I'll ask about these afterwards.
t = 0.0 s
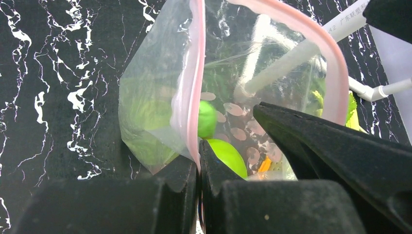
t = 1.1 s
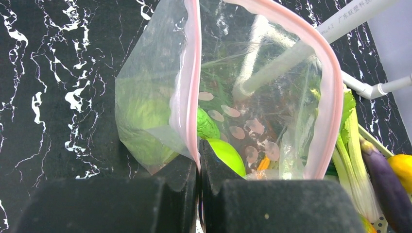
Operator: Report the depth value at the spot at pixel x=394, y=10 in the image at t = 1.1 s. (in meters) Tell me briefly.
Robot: 0.648 m.
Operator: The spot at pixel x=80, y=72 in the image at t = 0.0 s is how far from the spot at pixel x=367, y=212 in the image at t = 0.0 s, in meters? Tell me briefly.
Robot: Straight line: 0.411 m.
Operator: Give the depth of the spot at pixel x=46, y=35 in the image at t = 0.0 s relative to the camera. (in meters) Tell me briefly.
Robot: Somewhere near 0.358 m.
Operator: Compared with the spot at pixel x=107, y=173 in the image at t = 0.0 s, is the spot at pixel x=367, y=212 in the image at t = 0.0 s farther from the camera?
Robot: no
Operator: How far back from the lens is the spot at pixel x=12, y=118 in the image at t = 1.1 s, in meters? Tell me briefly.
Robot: About 0.313 m from the camera.
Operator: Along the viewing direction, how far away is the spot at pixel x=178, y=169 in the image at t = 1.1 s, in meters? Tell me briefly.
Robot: 0.090 m.
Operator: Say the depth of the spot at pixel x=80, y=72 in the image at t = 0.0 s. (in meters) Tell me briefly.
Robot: I'd say 0.361 m.
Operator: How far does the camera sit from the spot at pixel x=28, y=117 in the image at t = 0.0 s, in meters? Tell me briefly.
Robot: It's 0.321 m away.
